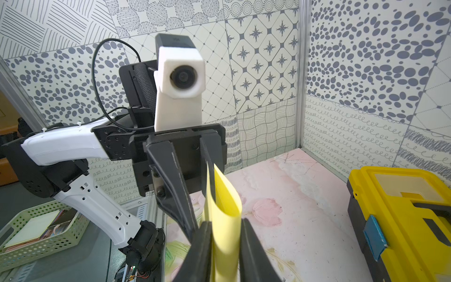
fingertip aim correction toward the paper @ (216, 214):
4 mm left, then 23 mm up.
